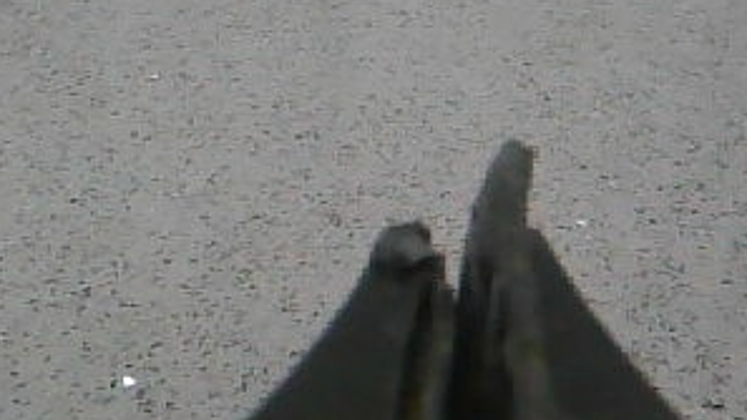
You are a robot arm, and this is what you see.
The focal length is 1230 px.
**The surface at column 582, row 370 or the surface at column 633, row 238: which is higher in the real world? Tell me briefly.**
The surface at column 582, row 370 is higher.

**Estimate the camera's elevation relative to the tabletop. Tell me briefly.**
It's 0.249 meters up.

